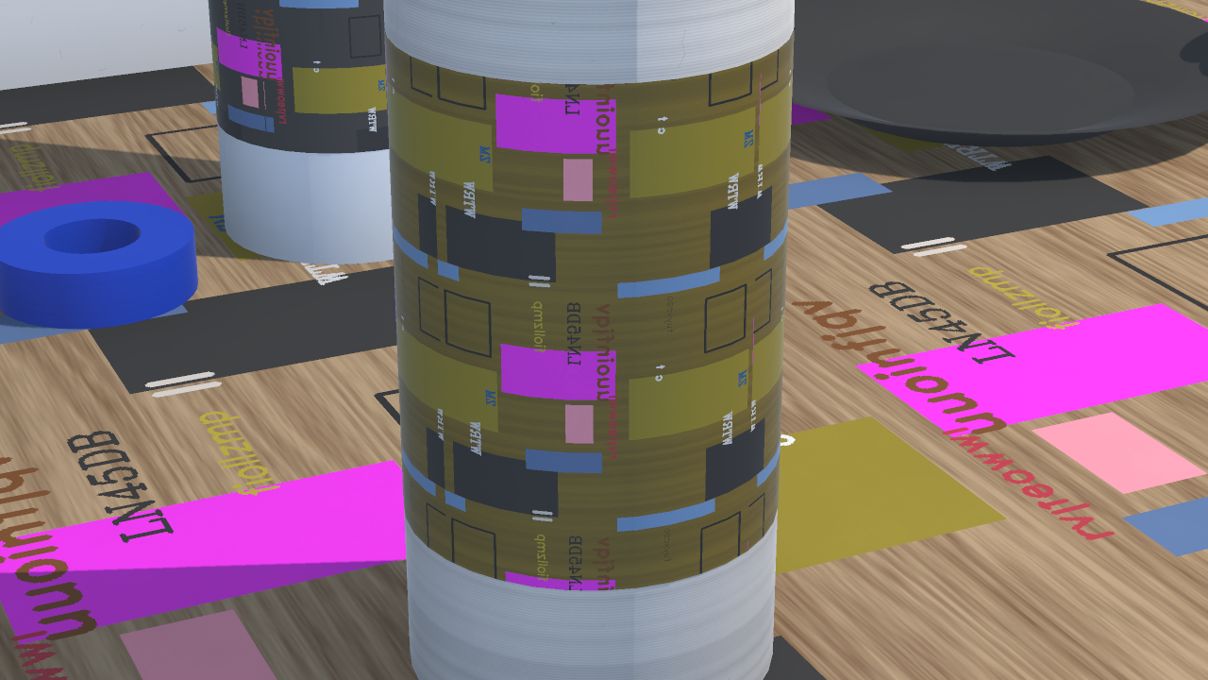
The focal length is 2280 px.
(1) What distance separates the plate located at (x=999, y=67) from the camera? Reply in plain English.
Solution: 97 centimeters, roughly.
(2) What distance separates the point at (x=634, y=591) from the camera? Reply in plain English.
Solution: 50 centimeters, roughly.
(3) What distance separates the point at (x=562, y=677) from the camera? Reply in plain English.
Solution: 51 centimeters, roughly.
(4) What distance separates the point at (x=674, y=396) from the camera? Reply in plain English.
Solution: 48 centimeters, roughly.
(5) What distance separates the point at (x=484, y=203) from the camera? Reply in plain English.
Solution: 47 centimeters, roughly.
